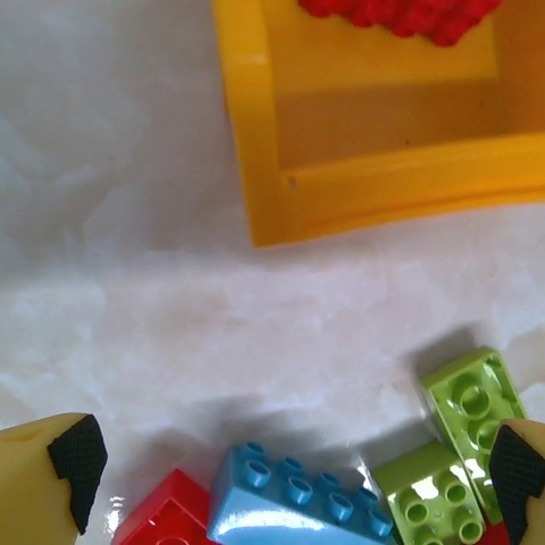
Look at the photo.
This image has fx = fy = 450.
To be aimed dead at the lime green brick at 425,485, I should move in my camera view down.
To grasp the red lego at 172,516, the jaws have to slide left.
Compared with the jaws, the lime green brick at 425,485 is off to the right.
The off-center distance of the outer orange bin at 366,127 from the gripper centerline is 2.7 cm to the right.
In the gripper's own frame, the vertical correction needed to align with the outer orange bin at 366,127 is 4.8 cm up.
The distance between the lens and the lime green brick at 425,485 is 16.3 cm.
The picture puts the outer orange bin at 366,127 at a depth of 17.1 cm.
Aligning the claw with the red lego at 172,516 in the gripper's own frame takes 4.2 cm to the left and 6.9 cm down.
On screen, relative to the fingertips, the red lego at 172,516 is lower.
